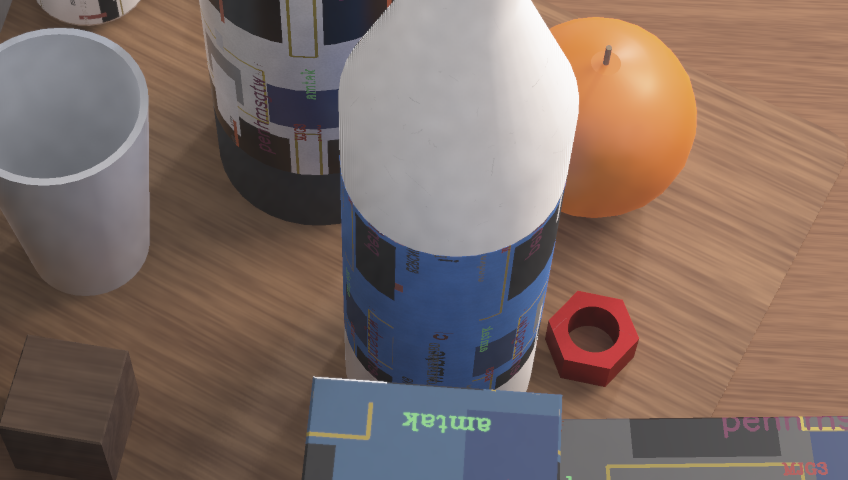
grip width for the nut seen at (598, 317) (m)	0.036
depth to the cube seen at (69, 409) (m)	0.651
